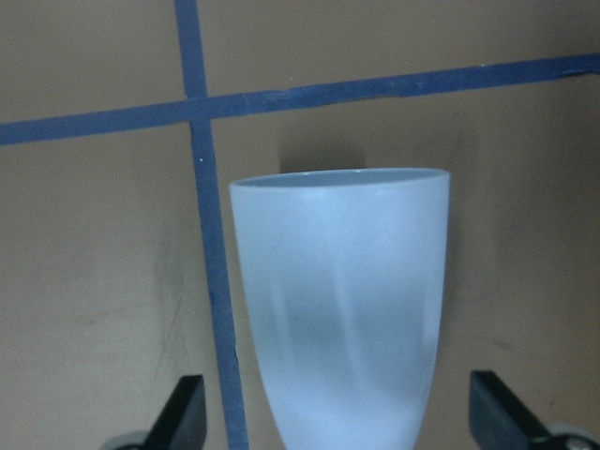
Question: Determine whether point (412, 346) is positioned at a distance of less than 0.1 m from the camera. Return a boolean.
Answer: false

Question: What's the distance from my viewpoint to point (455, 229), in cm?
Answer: 20.1 cm

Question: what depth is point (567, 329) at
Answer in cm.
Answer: 20.4 cm

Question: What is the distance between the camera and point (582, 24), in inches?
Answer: 7.7 in

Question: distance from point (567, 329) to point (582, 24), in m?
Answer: 0.140 m

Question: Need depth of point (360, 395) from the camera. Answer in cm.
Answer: 14.7 cm

